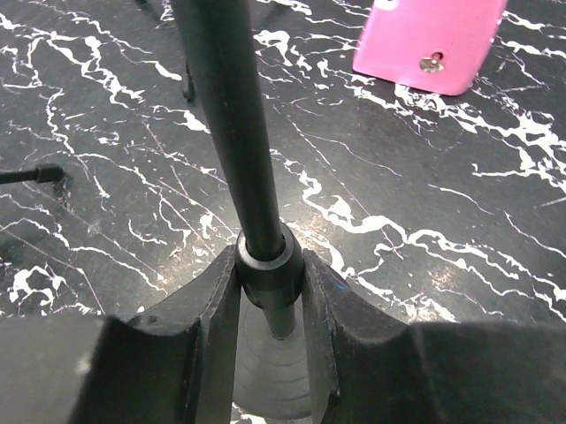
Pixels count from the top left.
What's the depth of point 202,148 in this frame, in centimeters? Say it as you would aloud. thirty-one centimetres
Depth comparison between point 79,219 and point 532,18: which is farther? point 532,18
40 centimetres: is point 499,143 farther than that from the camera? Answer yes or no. no
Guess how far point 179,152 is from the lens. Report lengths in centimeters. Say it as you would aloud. thirty-one centimetres
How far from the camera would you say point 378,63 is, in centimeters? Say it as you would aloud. thirty-one centimetres
